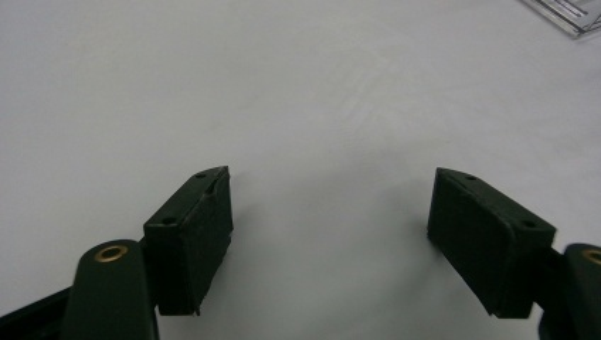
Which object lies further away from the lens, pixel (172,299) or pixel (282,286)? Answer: pixel (282,286)
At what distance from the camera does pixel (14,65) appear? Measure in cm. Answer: 15.7
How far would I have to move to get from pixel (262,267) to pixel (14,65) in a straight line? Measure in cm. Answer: 16.8
